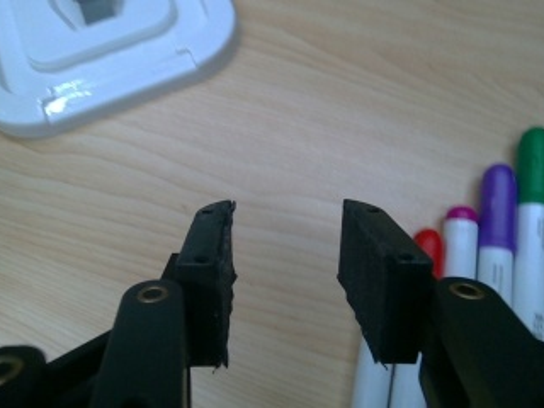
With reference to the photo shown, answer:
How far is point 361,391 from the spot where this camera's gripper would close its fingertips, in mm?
99

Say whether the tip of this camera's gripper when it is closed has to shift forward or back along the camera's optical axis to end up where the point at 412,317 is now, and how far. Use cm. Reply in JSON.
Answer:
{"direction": "back", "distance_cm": 3.9}

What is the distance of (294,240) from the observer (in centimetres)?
19.4

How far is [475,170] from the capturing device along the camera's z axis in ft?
0.68

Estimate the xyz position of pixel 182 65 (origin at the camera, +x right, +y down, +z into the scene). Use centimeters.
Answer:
(-5.4, -8.4, 22.0)

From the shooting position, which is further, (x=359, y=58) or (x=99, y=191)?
(x=359, y=58)

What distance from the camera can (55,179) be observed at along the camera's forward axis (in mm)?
205

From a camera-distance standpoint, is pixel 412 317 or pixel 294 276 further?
pixel 294 276

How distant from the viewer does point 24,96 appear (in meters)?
0.21

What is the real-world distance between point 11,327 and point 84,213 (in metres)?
0.07

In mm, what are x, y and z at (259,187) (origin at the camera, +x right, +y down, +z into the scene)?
(-7, -9, 204)

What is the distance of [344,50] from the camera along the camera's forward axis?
23.5 centimetres

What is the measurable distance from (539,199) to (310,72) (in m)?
0.14

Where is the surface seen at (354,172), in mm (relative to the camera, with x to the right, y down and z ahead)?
(45, -17, 207)

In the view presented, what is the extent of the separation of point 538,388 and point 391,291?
0.087 feet

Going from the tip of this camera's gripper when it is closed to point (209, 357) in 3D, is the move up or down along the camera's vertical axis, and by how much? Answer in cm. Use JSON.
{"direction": "down", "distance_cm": 2.5}

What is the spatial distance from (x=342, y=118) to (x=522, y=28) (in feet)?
0.44

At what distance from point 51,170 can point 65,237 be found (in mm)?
42

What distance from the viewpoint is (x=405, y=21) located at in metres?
0.24

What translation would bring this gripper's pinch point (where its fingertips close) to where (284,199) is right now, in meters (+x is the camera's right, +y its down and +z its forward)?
(0.003, -0.009, 0.089)

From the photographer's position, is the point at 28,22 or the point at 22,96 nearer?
the point at 22,96

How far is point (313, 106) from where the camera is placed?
0.22m

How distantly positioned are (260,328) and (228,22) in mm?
181

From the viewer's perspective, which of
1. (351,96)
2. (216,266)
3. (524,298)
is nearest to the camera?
(216,266)

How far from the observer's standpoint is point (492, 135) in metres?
0.21

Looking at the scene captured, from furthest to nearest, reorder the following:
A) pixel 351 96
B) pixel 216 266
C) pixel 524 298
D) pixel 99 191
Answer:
pixel 351 96
pixel 99 191
pixel 524 298
pixel 216 266

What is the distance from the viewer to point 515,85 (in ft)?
0.74
